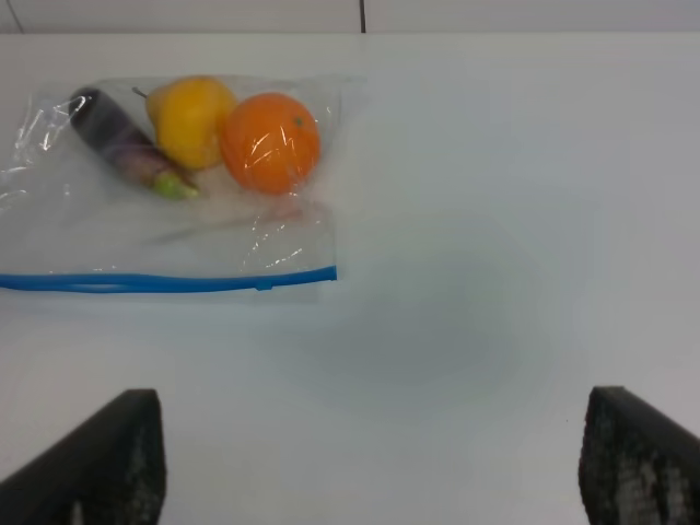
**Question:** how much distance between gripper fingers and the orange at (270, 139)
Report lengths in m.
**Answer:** 0.389 meters

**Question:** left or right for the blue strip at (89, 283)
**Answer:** Left

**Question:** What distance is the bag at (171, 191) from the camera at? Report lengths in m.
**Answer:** 0.525 meters

